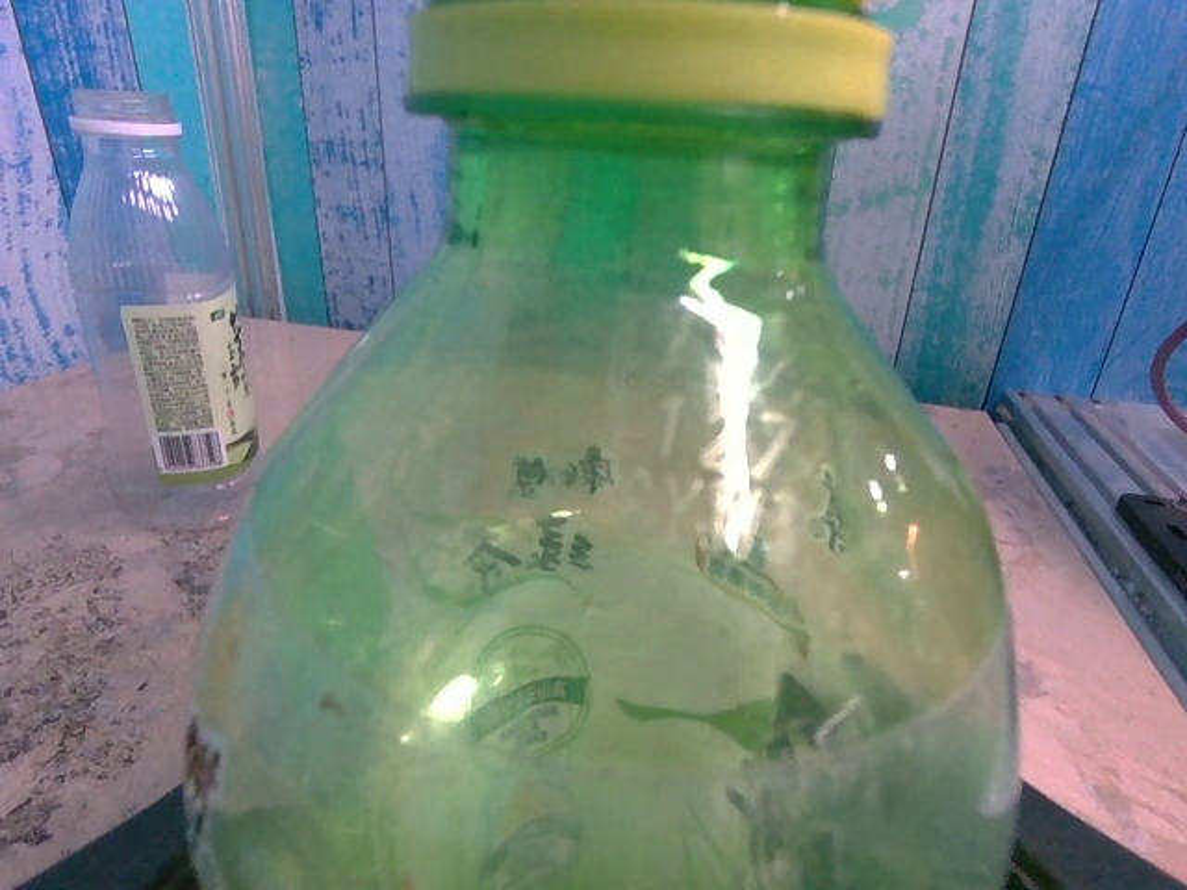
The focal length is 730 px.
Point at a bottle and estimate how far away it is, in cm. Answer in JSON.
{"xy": [151, 258], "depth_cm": 30.5}
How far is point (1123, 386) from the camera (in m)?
0.602
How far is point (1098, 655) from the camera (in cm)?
31.0
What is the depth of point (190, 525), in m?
0.362
